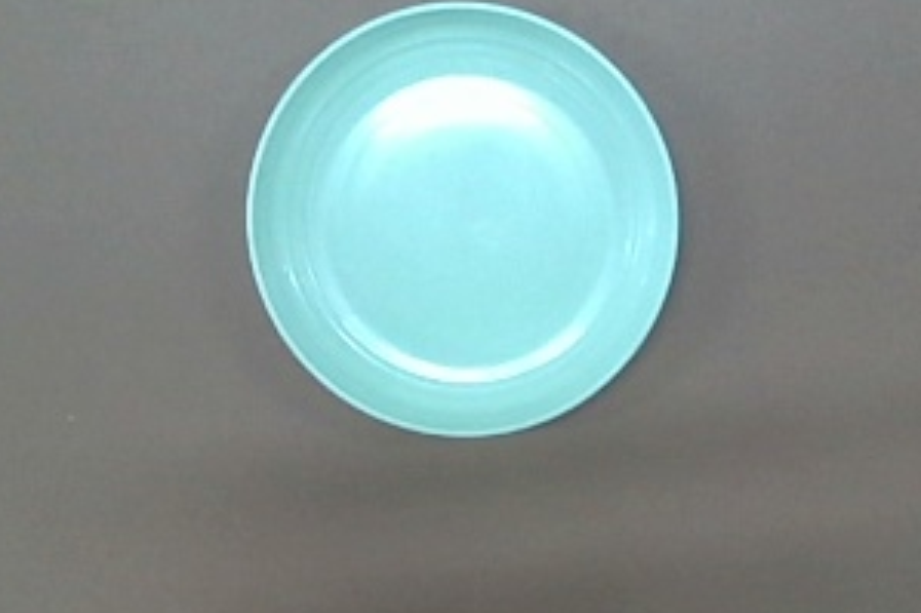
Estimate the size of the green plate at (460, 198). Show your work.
Real size ≈ 19.6 cm
Edges: (462, 4), (462, 435)
Apparent size = 435 - 4 = 431 px
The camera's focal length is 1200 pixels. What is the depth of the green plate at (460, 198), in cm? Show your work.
Depth = focal length * real size / apparent size = 1200 * 19.6 / 431 = 54.6 cm
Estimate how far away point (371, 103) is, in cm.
55.2
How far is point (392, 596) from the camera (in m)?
0.605
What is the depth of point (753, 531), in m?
0.594
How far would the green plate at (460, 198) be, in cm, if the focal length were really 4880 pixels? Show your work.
Depth = focal length * real size / apparent size = 4880 * 19.6 / 431 = 221.9 cm
